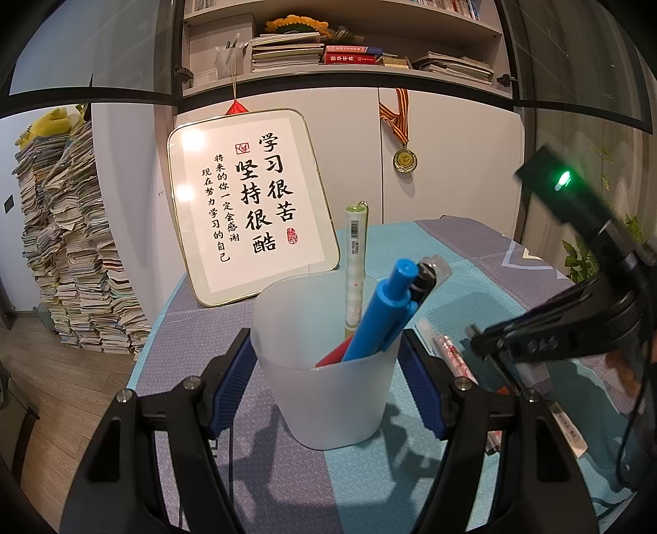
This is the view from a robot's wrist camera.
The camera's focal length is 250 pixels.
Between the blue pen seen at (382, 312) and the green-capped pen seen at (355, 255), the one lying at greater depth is the green-capped pen.
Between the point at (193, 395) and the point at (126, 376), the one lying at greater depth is the point at (126, 376).
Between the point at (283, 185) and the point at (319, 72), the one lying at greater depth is the point at (319, 72).
